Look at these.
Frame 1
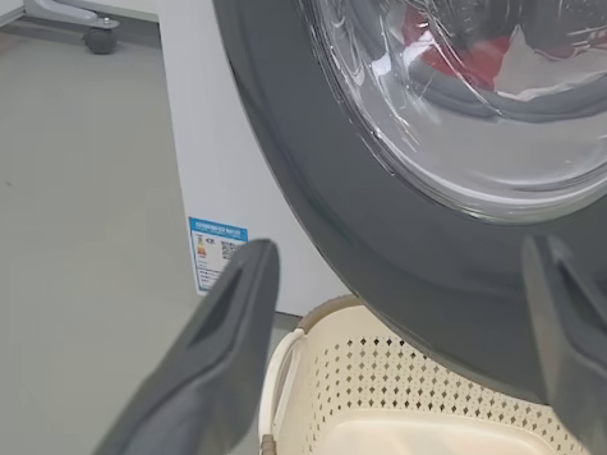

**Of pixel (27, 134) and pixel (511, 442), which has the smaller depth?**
pixel (511, 442)

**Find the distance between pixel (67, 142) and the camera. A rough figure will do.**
about 1.00 m

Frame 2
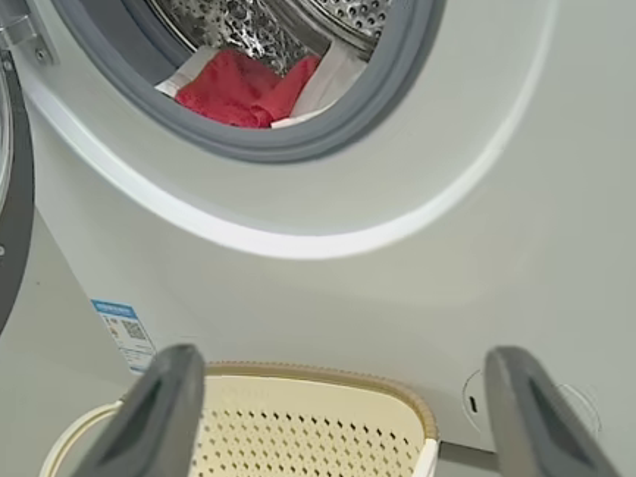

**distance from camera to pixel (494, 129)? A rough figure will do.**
about 0.43 m

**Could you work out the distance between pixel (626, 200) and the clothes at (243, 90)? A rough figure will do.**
about 0.29 m

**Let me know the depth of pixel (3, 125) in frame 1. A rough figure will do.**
about 1.04 m

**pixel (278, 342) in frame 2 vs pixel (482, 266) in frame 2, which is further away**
pixel (278, 342) in frame 2

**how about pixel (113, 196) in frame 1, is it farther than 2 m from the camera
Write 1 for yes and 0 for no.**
0

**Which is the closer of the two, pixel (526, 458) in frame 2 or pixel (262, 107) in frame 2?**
pixel (526, 458) in frame 2

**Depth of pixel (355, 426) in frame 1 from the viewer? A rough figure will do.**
about 0.60 m

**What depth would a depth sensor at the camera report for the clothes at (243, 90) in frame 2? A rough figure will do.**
about 0.56 m

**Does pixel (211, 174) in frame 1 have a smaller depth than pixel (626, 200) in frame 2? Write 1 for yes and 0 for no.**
0

